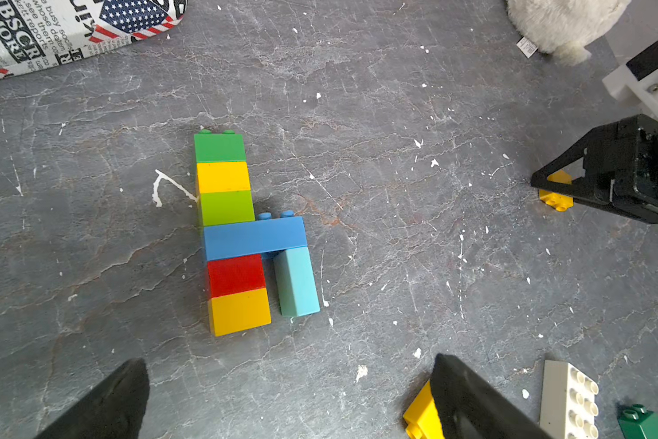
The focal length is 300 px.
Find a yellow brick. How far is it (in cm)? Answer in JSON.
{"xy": [239, 311], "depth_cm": 16.7}
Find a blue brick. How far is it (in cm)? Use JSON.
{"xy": [292, 263], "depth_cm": 18.5}
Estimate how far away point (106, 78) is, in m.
0.212
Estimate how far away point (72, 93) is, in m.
0.202
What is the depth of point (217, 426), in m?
0.173
